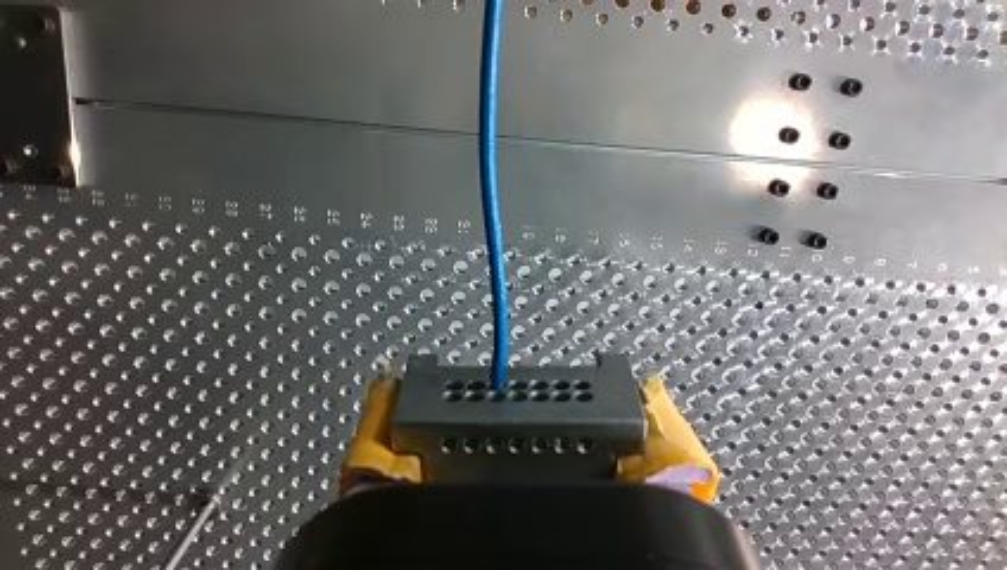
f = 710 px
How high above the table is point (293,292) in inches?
approx. 0.0 inches
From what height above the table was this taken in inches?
approx. 17.0 inches
